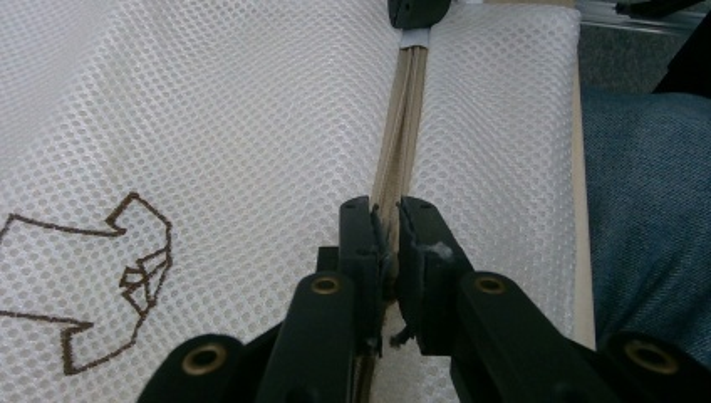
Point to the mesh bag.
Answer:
(252, 126)

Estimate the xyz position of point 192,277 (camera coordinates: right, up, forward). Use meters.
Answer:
(-0.058, -0.027, 0.128)

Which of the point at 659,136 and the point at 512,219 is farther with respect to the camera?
the point at 659,136

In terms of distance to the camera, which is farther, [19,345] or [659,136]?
[659,136]

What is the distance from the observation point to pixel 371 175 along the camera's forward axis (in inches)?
5.57

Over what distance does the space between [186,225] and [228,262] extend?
23mm

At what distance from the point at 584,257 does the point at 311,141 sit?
0.373ft

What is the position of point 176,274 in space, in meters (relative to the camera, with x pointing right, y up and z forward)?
(-0.064, -0.026, 0.129)

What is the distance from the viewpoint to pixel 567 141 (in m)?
0.14

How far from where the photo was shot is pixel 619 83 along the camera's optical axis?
3.218 feet

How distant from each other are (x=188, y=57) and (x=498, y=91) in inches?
5.42

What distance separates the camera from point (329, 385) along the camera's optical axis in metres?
0.05

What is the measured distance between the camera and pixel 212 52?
0.547 feet

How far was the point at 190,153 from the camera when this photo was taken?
5.82 inches

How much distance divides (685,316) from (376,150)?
171 mm

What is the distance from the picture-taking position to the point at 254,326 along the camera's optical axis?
0.380 ft

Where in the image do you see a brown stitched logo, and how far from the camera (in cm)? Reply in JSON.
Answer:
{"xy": [126, 277], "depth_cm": 12.8}

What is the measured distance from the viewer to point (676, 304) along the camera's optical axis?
0.18 meters

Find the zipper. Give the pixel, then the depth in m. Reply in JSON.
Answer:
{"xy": [404, 118], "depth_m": 0.149}
